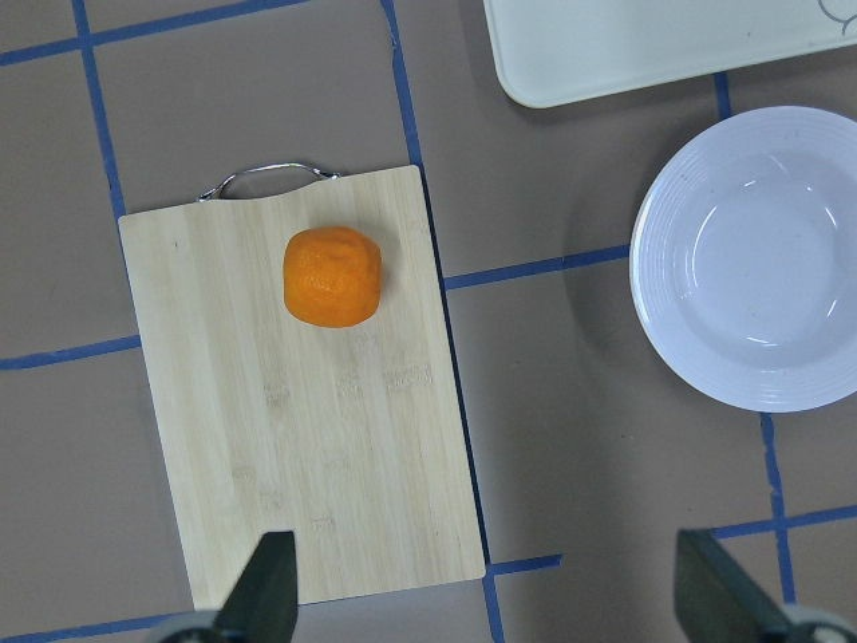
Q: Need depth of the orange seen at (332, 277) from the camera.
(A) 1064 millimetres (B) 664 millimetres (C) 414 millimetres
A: C
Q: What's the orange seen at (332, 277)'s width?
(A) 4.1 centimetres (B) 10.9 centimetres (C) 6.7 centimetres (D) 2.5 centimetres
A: C
